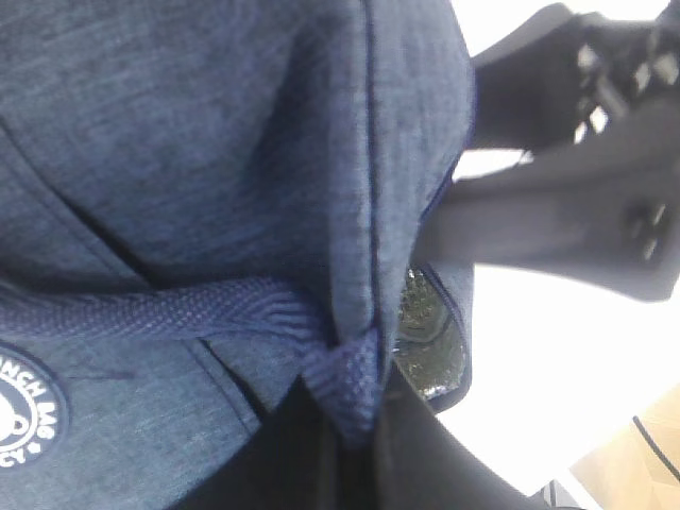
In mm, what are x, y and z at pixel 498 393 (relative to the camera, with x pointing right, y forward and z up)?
(104, 343, -102)

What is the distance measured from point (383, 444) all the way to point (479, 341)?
0.281m

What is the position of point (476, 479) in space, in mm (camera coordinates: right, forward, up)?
(17, 67, -31)

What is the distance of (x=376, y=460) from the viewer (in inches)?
2.85

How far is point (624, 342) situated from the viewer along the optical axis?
371 millimetres

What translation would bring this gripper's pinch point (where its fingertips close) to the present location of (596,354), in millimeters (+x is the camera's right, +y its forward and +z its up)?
(175, 244, -49)

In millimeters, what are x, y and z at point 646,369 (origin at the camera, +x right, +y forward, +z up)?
(219, 378, -94)

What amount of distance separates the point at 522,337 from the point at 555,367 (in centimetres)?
3.4

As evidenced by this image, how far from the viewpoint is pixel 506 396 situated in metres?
0.345

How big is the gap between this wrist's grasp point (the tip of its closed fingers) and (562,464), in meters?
0.310

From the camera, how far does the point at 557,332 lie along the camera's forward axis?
1.163 feet

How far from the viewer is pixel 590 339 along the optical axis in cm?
36.2

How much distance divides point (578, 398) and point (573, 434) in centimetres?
2.5

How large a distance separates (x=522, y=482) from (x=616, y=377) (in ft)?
0.327

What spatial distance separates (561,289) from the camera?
35.6 centimetres

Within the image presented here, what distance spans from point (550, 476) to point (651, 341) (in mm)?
120

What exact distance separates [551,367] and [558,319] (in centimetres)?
3.2

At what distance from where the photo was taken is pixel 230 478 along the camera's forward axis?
0.068m

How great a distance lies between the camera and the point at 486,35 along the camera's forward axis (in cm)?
32.3

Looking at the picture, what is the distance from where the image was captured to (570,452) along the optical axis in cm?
36.3
